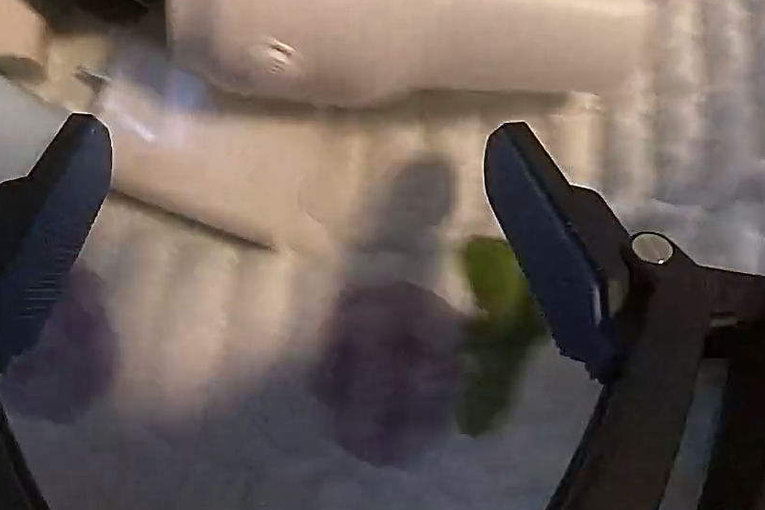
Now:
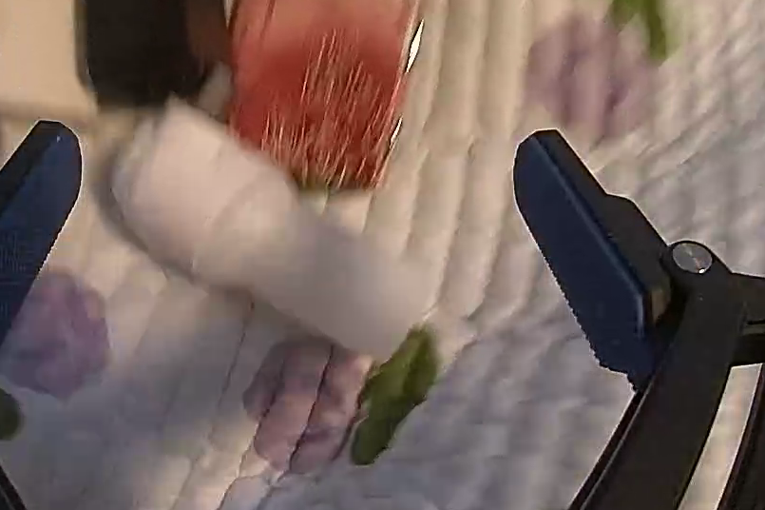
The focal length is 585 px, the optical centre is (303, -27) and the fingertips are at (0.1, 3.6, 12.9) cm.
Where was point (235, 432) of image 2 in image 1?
[304, 424]
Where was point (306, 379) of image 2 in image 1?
[383, 340]
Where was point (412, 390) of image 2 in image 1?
[530, 324]
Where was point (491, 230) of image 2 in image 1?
[586, 102]
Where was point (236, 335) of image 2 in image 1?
[278, 295]
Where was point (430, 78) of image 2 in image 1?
out of view
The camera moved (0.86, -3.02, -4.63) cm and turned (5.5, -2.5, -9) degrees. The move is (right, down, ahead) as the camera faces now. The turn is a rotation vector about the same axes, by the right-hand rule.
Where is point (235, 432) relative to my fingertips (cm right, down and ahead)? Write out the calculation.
Same point in image 1: (304, 424)
Lens distortion: too large to triangulate
Estimated depth ≈ 14.6 cm
Right of the camera ≈ -2.2 cm
Down from the camera ≈ 14.9 cm
From the fingertips = (right, down, depth) - fingertips = (-2.2, 14.9, 14.6) - (0.1, 3.6, 12.9) = (-2.3, 11.3, 1.7) cm
If I closed now, would that point be between the fingertips? no
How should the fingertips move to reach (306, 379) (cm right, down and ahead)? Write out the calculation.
Same point in image 1: (383, 340)
Lens distortion: too large to triangulate
Estimated depth ≈ 15.3 cm
Right of the camera ≈ 0.1 cm
Down from the camera ≈ 12.8 cm
From the fingertips = (right, down, depth) - fingertips = (0.1, 12.8, 15.3) - (0.1, 3.6, 12.9) = (0.0, 9.2, 2.4) cm
If I closed now, would that point be between the fingertips? no
